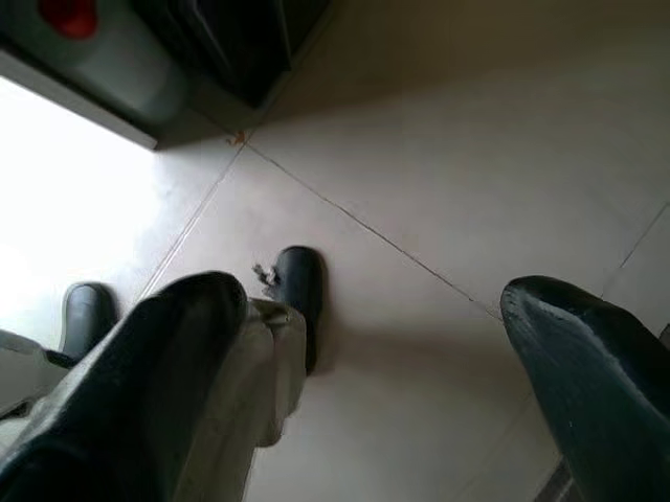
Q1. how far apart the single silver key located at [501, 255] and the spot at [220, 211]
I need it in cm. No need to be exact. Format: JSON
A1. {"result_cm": null}

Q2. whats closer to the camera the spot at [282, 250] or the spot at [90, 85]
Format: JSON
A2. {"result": "spot at [90, 85]"}

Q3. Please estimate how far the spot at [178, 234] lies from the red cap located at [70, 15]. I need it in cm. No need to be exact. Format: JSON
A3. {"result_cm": 32}

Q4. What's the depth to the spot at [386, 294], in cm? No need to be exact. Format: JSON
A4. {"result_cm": 63}

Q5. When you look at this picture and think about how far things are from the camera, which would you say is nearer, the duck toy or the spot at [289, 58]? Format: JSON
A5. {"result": null}

